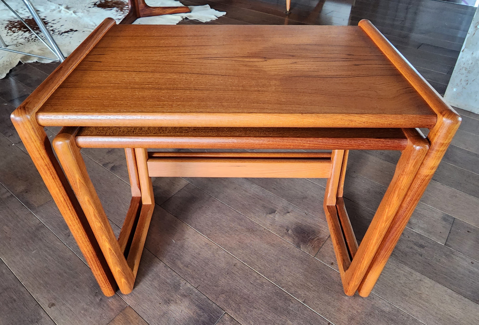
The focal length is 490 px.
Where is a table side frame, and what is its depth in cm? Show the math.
Location: (51, 163)
Edge pixels: (51, 74), (106, 296)
Span in pixels = sqrt((106 - 51)^2 + (296 - 74)^2) = 229 px
True span ≈ 31.0 cm
Distance = focal length * true span / span in pixels = 490 * 31.0 / 229 = 66.3 cm
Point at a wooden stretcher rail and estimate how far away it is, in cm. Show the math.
Location: (238, 168)
Edge pixels: (149, 168), (330, 168)
Span in pixels = 330 - 149 = 181 px
True span ≈ 34.7 cm
Distance = focal length * true span / span in pixels = 490 * 34.7 / 181 = 93.9 cm
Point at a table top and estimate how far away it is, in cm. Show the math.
Location: (234, 79)
Edge pixels: (65, 79), (421, 96)
Span in pixels = sqrt((421 - 65)^2 + (96 - 79)^2) = 356 px
True span ≈ 49.5 cm
Distance = focal length * true span / span in pixels = 490 * 49.5 / 356 = 68.1 cm
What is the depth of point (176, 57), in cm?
75.0
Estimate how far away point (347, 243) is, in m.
0.885
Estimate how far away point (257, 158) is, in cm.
94.7
